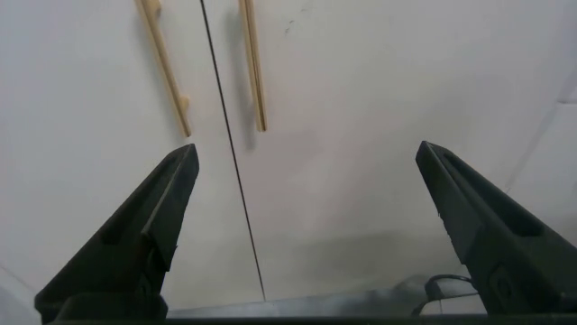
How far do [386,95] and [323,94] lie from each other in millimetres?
71

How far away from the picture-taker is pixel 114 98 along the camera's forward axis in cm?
28.1

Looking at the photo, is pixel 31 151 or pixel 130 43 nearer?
pixel 130 43

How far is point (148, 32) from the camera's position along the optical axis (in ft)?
0.736

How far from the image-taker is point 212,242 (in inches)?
17.92

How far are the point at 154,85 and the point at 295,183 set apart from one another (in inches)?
8.09

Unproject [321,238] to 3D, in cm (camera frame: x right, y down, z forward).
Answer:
(5.4, 11.8, 48.4)

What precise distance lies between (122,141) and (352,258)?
42.2 centimetres

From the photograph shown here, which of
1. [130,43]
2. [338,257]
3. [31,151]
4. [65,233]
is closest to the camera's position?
[130,43]

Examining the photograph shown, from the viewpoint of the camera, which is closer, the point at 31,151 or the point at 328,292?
the point at 31,151

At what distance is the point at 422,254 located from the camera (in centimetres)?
55.5

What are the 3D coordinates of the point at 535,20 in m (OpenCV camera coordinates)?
(0.242, -0.145, 0.281)

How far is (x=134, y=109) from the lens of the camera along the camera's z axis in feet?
0.956

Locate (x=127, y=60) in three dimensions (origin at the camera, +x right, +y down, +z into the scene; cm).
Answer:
(-14.5, -9.6, 25.9)

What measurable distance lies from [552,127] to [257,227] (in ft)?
1.401

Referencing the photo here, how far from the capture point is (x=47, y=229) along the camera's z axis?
384mm

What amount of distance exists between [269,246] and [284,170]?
0.170 m

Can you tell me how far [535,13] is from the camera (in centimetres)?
27.7

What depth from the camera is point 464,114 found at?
1.138ft

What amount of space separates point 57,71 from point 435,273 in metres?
0.700

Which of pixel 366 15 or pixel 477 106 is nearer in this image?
pixel 366 15

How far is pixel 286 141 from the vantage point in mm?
344

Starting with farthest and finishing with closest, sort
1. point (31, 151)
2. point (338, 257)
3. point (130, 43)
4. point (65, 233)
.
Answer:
point (338, 257) > point (65, 233) > point (31, 151) > point (130, 43)
